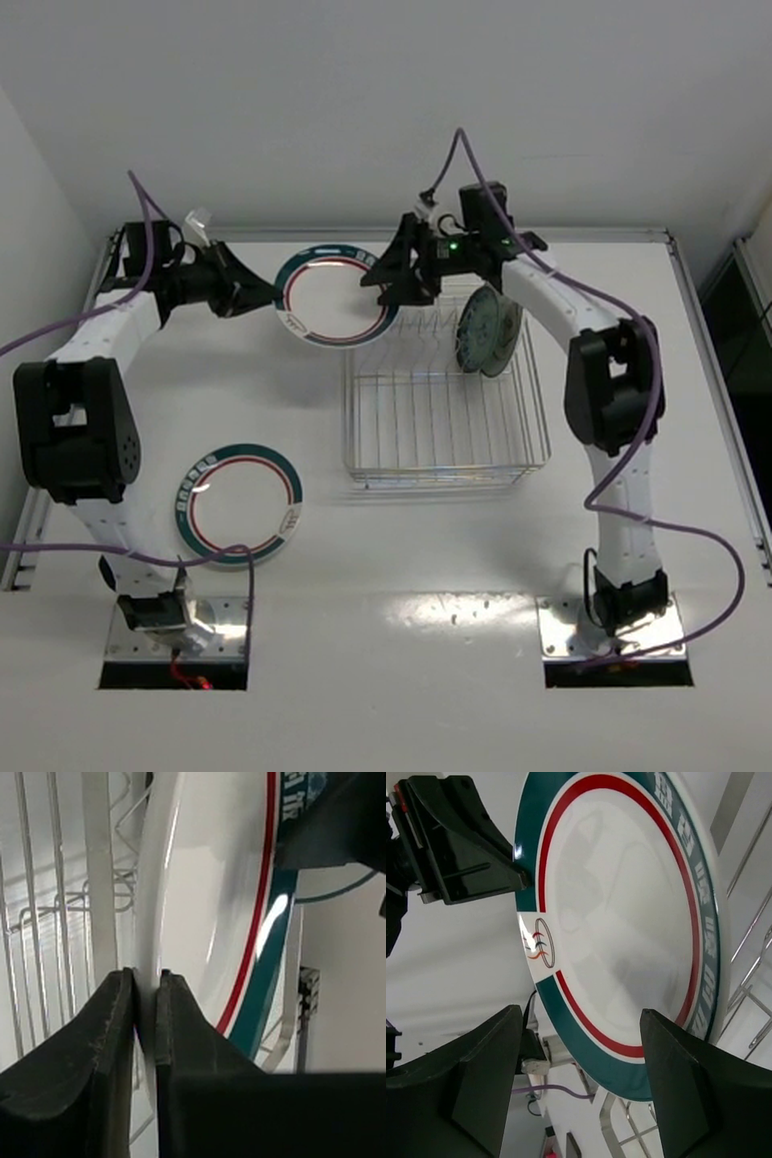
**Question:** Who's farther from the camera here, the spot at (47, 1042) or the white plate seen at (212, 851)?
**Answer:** The more distant is the white plate seen at (212, 851).

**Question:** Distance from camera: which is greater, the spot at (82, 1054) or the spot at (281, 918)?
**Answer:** The spot at (281, 918) is farther.

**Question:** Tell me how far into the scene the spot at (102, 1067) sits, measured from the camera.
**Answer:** I'd estimate 8.5 cm.

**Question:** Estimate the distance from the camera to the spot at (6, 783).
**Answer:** Looks like 32.7 cm.

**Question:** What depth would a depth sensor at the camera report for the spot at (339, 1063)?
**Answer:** It's roughly 114.5 cm from the lens.

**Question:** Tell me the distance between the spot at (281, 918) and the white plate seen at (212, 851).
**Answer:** Close to 8.9 cm.

